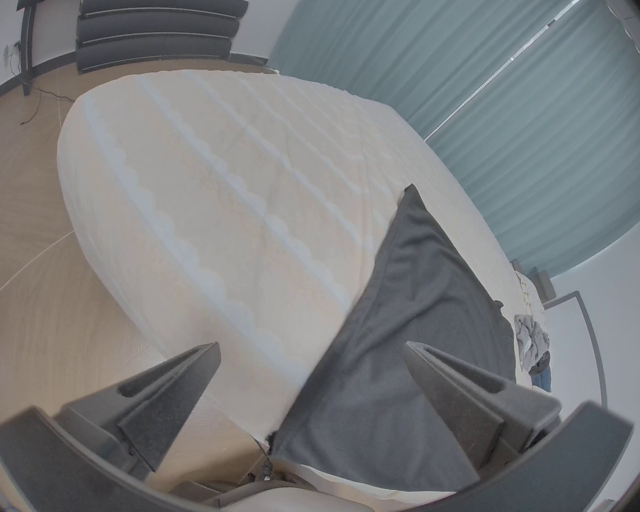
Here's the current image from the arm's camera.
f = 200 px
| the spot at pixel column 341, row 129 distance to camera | 366 mm |
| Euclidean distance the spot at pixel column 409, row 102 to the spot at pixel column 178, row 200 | 1680 mm |
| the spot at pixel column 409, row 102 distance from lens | 1167 mm |
